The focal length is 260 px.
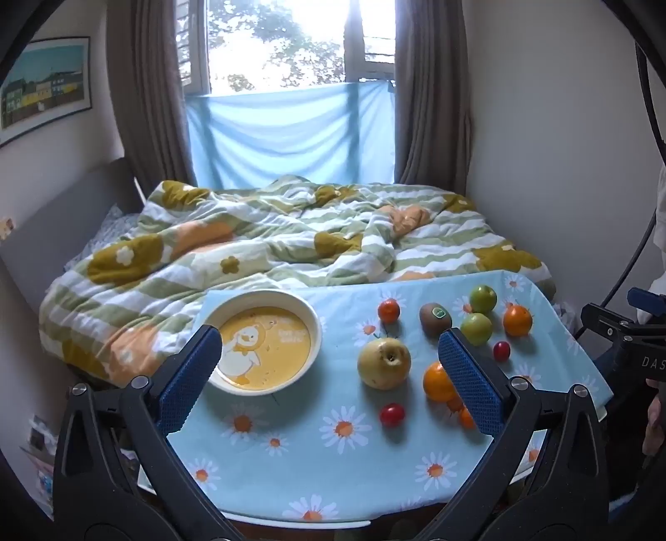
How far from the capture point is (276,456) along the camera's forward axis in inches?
9.31

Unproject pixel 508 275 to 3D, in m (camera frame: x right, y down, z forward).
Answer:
(0.403, 0.048, 0.482)

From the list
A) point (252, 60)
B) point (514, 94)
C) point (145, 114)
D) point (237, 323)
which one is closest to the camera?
point (237, 323)

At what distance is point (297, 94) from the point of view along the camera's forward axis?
1.315m

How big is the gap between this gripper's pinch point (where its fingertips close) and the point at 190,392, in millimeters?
78

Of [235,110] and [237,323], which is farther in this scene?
[235,110]

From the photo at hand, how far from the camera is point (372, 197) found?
3.946 ft

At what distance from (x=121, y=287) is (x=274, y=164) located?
1.165 m

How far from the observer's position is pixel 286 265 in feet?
2.754

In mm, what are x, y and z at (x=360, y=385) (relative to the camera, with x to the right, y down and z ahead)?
(40, 182, 322)

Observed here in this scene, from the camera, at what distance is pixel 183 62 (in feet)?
3.484

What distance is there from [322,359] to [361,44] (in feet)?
5.335

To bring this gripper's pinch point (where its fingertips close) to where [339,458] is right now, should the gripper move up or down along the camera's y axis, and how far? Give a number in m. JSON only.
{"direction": "down", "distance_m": 0.210}

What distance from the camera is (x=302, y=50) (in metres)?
1.169

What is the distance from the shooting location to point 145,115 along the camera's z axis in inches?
40.71

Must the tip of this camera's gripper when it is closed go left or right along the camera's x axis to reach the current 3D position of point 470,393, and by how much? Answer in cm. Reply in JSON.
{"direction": "right", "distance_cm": 5.2}

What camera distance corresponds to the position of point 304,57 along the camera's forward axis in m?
1.201

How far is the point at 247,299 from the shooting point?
432 mm

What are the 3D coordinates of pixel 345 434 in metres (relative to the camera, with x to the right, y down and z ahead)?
(0.017, 0.225, 0.262)

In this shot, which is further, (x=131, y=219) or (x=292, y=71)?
(x=292, y=71)

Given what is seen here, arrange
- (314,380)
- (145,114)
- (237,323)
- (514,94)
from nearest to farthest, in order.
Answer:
(314,380) < (237,323) < (514,94) < (145,114)

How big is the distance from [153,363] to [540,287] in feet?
3.653

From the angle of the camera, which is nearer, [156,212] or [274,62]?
[156,212]

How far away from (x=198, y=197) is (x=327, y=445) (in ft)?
3.468

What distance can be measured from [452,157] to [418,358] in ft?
4.653

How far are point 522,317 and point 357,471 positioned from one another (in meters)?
0.345

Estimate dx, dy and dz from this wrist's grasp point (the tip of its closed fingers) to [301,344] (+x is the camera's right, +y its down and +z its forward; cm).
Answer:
(-4.6, 10.3, 24.4)
